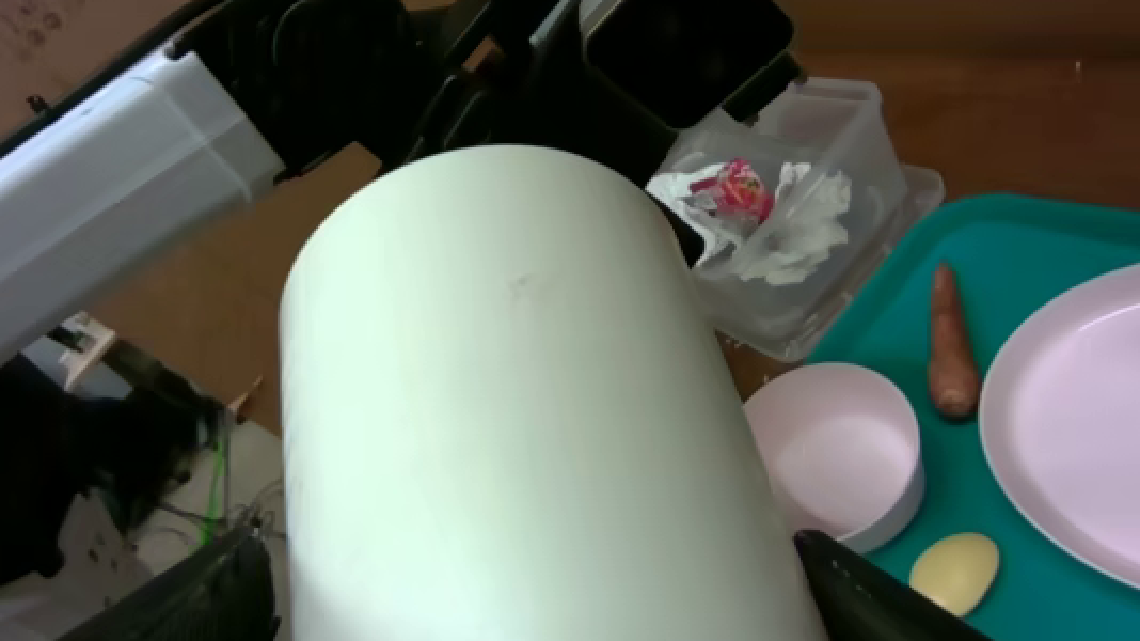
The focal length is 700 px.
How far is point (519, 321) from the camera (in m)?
0.086
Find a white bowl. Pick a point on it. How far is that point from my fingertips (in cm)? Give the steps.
Where the fingertips would meet: pixel (521, 565), depth ≈ 9.5 cm
White bowl: pixel (831, 413), depth ≈ 44.6 cm
Ahead = object depth - fingertip depth = 44.6 - 9.5 = 35.1 cm
Right of the fingertips ≈ 19.9 cm
Down from the fingertips ≈ 3.2 cm
Total distance = sqrt(ahead^2 + right^2 + down^2) = sqrt(35.1^2 + 19.9^2 + 3.2^2) = 40.5 cm
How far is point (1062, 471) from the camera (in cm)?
35.2
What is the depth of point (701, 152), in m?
0.580
